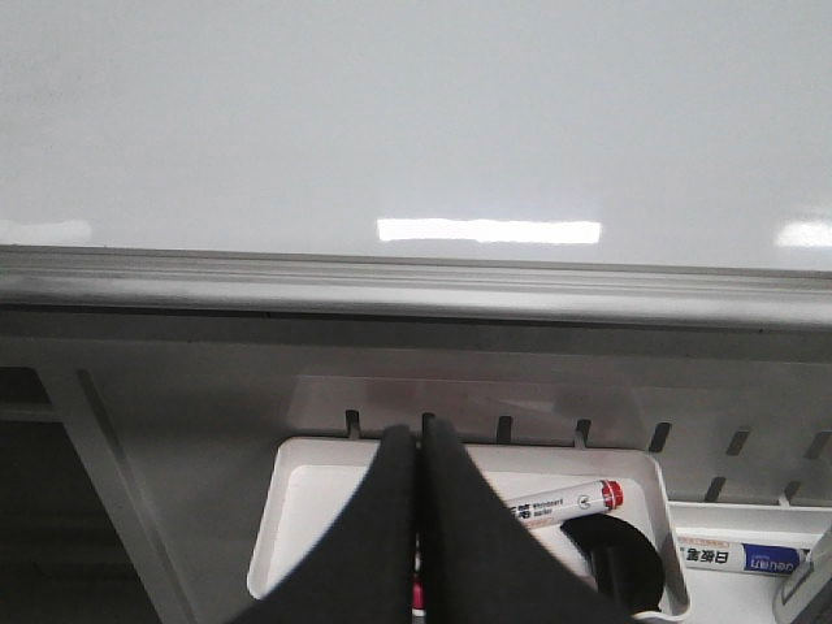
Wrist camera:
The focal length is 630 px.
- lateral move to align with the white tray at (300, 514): Left by 0.060 metres.
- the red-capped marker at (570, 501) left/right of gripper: Right.
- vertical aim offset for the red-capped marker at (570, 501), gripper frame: Down by 0.141 metres.
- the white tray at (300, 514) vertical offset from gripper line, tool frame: Down by 0.147 metres.
